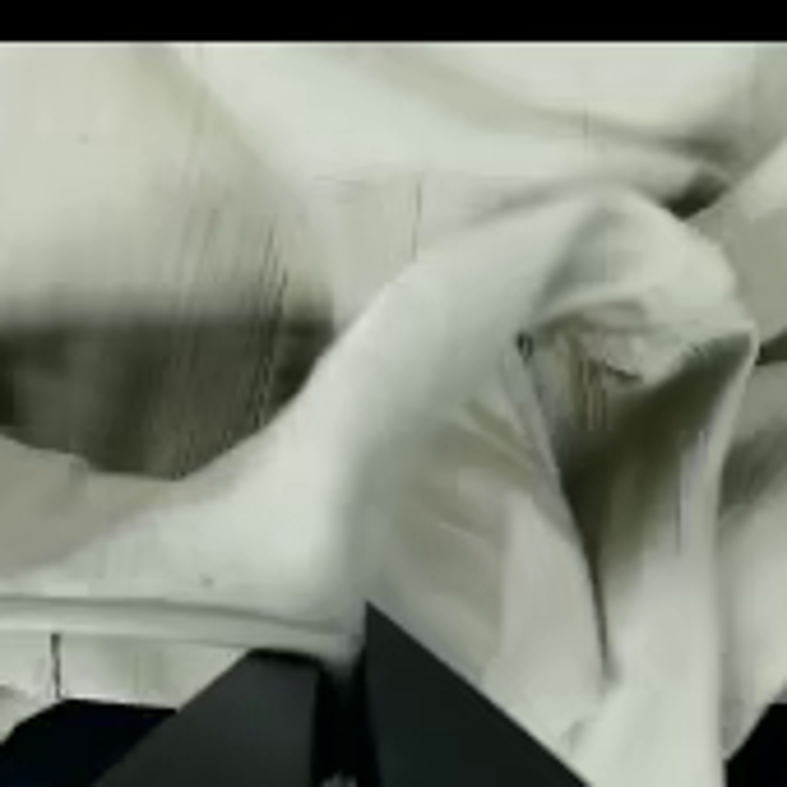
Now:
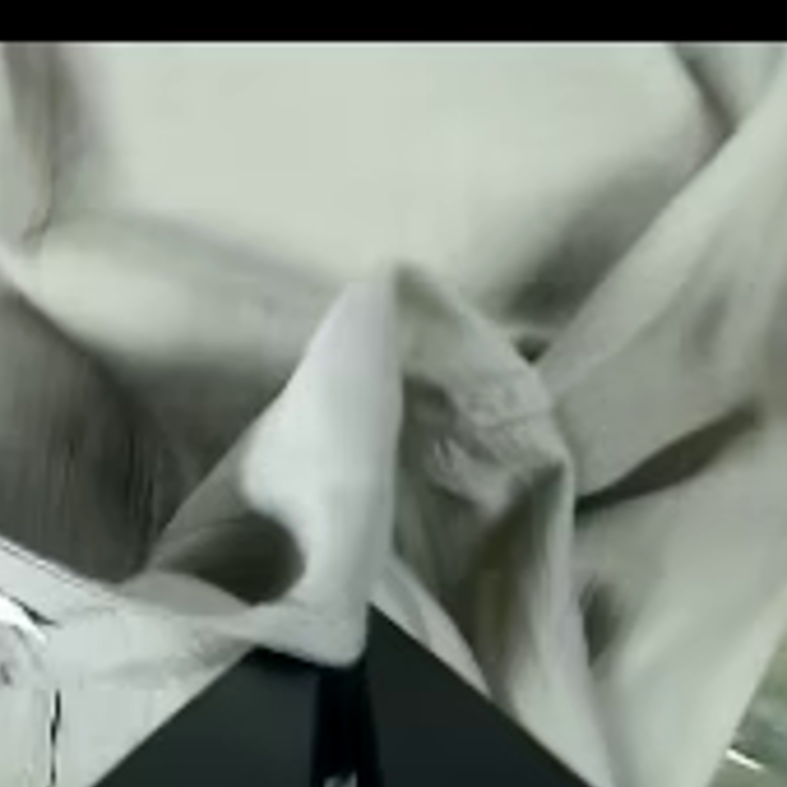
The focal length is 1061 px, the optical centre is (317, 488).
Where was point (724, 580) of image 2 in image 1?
out of view
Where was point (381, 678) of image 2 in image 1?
on the gripper
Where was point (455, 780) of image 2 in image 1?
on the gripper
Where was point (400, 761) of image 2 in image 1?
on the gripper
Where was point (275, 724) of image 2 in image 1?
on the gripper
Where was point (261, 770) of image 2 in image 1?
on the gripper
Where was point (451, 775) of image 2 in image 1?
on the gripper
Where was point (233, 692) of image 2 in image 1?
on the gripper
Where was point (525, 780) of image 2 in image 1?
on the gripper
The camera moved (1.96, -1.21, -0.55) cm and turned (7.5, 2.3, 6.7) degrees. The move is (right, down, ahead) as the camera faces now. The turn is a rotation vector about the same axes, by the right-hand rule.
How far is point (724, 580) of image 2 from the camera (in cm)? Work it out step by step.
Match in image 1: out of view, so can't triangulate
Depth by eye ≈ 27.0 cm
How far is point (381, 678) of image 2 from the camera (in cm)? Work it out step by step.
Match in image 1: it moves with the camera, so can't triangulate
Depth by eye ≈ 13.2 cm
